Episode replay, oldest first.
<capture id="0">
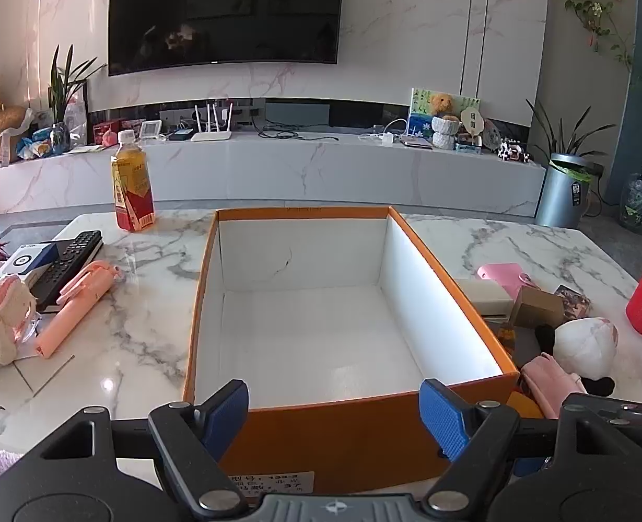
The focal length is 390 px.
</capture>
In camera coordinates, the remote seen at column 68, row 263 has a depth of 0.50 m.
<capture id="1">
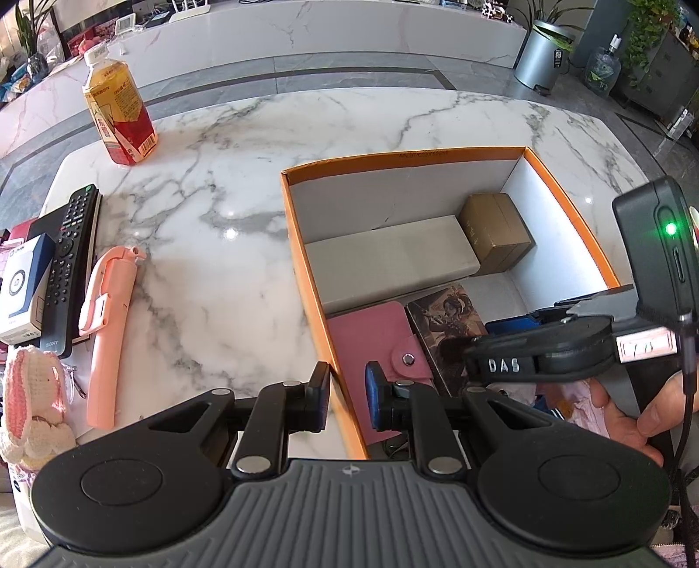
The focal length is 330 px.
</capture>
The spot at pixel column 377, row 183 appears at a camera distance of 0.23 m.
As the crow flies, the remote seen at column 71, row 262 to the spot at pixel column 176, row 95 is 1.27 m.
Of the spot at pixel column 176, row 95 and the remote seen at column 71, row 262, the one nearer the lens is the remote seen at column 71, row 262.
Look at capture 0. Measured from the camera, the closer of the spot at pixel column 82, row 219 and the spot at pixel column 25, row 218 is the spot at pixel column 82, row 219.
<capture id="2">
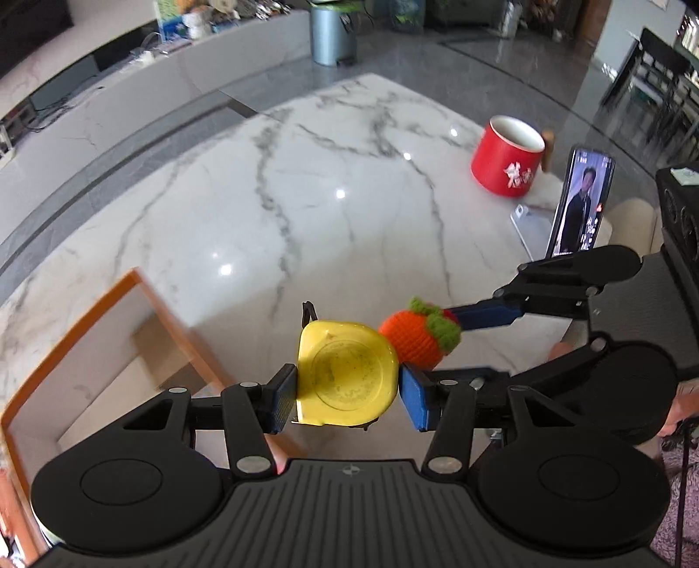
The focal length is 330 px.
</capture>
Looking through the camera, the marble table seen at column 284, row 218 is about 0.38 m away.
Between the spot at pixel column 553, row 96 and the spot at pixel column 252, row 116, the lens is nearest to the spot at pixel column 252, row 116.
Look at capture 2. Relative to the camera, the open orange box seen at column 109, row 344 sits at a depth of 0.22 m.
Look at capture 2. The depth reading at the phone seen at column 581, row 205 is 0.28 m.
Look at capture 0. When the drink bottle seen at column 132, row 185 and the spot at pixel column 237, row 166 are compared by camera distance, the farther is the spot at pixel column 237, row 166.
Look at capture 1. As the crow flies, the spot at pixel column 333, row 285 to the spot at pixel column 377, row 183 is 0.09 m.
